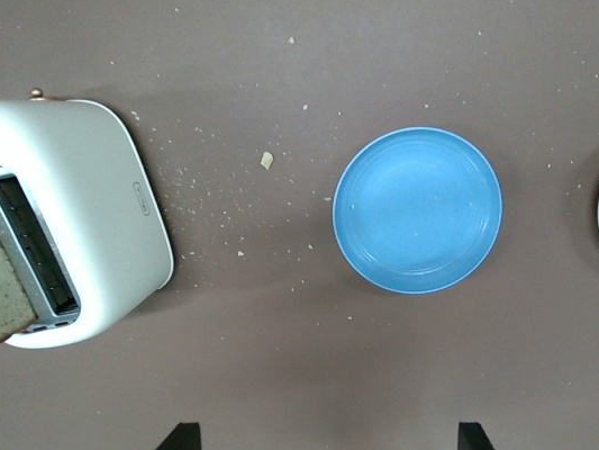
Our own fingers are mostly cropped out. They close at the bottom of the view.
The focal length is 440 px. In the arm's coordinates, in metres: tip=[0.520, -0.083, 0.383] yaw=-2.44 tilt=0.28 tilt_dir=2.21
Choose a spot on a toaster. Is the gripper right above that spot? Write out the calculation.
Toaster: pixel (81, 233)
Going straight down, the gripper lands at: (354, 204)
Offset right in the picture ≈ -0.239 m
Offset up in the picture ≈ 0.013 m (measured in the arm's xy plane; from this camera angle, the point appears below the landing spot)
Picture right, in the arm's axes = (cos(yaw), sin(yaw)) = (cos(-2.44), sin(-2.44)) = (-0.764, -0.645)
Picture up, in the arm's axes = (-sin(yaw), cos(yaw)) = (0.645, -0.764)
Move = offset right × picture right + offset up × picture up = -0.239 × (-0.764, -0.645) + 0.013 × (0.645, -0.764) = (0.191, 0.144) m
New position = tip + move = (0.520, -0.083) + (0.191, 0.144) = (0.711, 0.061) m
Length of the move = √(0.191² + 0.144²) = 0.239 m
Lined up (within 0.02 m)? 0.239 ≥ 0.02, so no
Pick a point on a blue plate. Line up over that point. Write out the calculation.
Blue plate: pixel (418, 200)
Going straight down, the gripper lands at: (354, 204)
Offset right in the picture ≈ 0.076 m
Offset up in the picture ≈ 0.002 m
Picture right, in the arm's axes = (cos(yaw), sin(yaw)) = (cos(-2.44), sin(-2.44)) = (-0.764, -0.645)
Picture up, in the arm's axes = (-sin(yaw), cos(yaw)) = (0.645, -0.764)
Move = offset right × picture right + offset up × picture up = 0.076 × (-0.764, -0.645) + 0.002 × (0.645, -0.764) = (-0.057, -0.051) m
New position = tip + move = (0.520, -0.083) + (-0.057, -0.051) = (0.463, -0.134) m
Length of the move = √((-0.057)² + (-0.051)²) = 0.076 m
Lined up before moving (within 0.02 m)? 0.076 ≥ 0.02, so no
